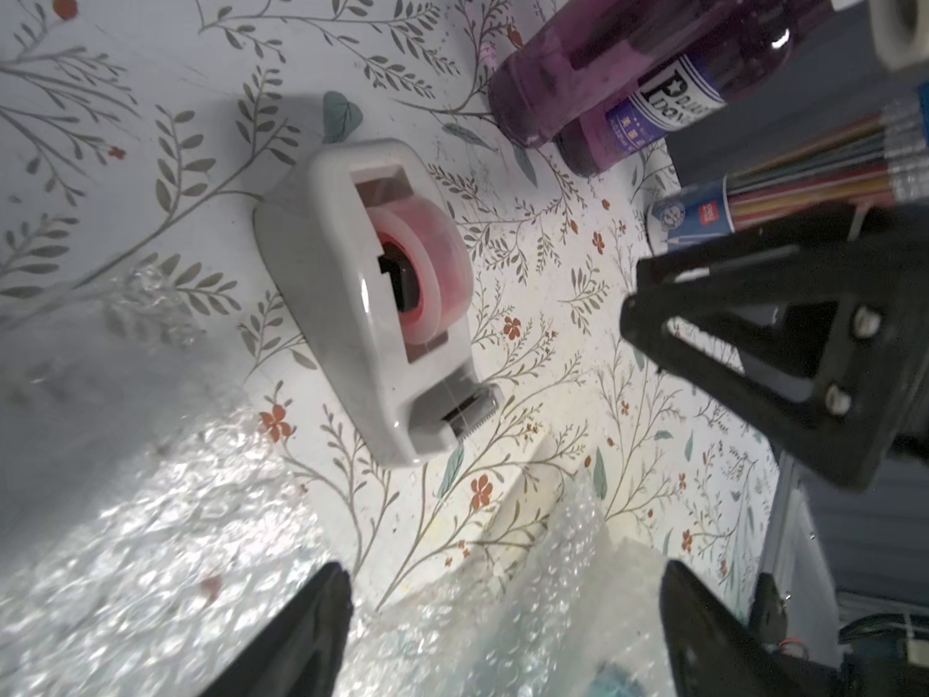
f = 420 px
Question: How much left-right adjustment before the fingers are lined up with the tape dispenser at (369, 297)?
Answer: Just about 0.045 m to the left.

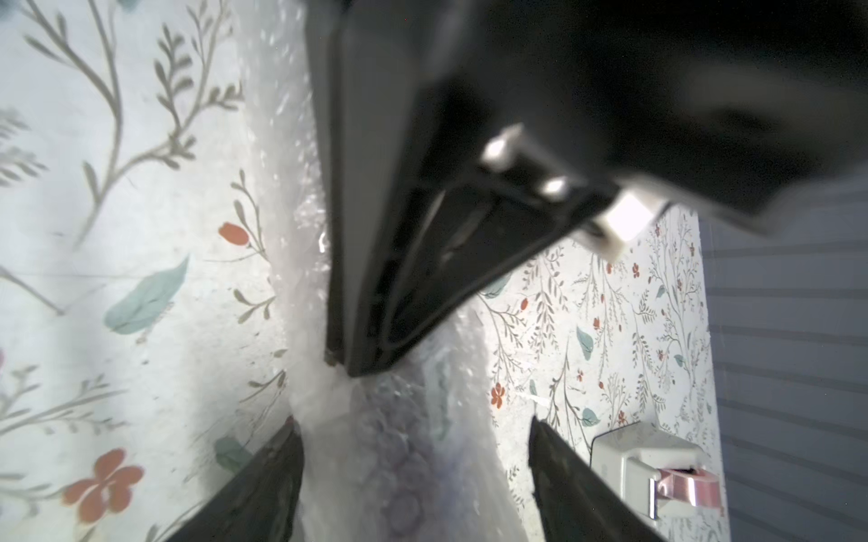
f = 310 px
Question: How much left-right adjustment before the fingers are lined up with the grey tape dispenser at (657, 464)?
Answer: Just about 0.201 m to the right.

